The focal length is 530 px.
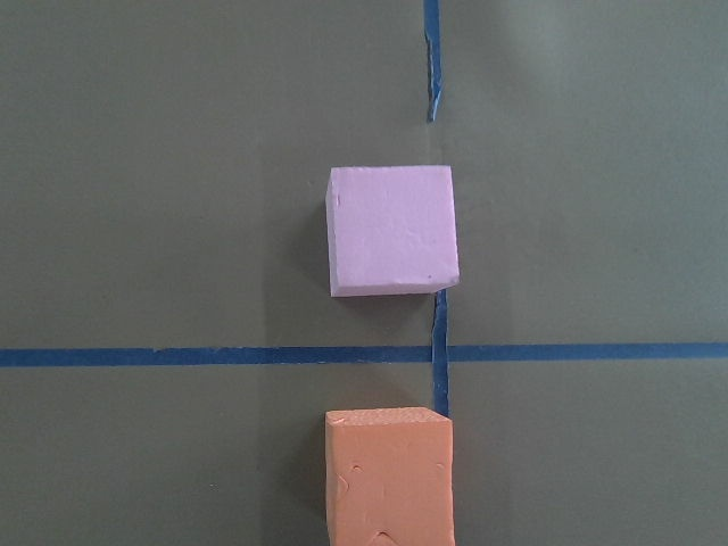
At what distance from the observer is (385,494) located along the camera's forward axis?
0.247 metres

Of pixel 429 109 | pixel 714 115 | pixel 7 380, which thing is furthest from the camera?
pixel 714 115

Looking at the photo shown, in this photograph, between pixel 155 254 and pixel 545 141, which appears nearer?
pixel 155 254

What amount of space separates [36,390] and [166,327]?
76 mm

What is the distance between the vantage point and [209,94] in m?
0.323

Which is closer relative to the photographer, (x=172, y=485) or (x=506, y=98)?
(x=172, y=485)

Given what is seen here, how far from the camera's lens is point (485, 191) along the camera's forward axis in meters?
0.339

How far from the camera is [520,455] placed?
12.60 inches

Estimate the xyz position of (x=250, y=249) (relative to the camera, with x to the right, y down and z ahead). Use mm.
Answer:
(-68, -16, 315)

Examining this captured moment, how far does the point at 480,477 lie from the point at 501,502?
0.063 ft

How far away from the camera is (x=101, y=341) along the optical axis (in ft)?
0.977

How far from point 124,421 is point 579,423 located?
268 millimetres

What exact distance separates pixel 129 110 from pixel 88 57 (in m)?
0.041

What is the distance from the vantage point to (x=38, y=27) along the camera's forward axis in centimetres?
31.4

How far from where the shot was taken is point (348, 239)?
0.864 ft

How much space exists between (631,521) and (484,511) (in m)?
0.095

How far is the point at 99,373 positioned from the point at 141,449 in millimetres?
49

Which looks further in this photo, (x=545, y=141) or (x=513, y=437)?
(x=545, y=141)

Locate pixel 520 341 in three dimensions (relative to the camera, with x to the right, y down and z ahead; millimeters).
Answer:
(97, 41, 329)

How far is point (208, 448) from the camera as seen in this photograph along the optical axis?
29.8cm

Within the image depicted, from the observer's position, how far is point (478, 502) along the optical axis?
1.028 feet

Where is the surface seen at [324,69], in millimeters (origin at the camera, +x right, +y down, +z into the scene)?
(-25, -130, 334)

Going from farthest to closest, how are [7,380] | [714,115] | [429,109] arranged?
[714,115] > [429,109] > [7,380]
